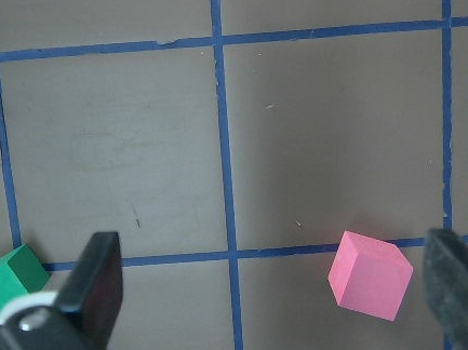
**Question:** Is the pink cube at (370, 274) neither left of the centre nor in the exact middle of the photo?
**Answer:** Yes

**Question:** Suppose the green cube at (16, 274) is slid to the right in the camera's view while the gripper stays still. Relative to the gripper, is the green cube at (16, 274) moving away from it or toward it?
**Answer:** Toward it

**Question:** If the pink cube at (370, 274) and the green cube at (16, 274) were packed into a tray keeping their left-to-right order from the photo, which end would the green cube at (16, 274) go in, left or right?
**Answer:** Left

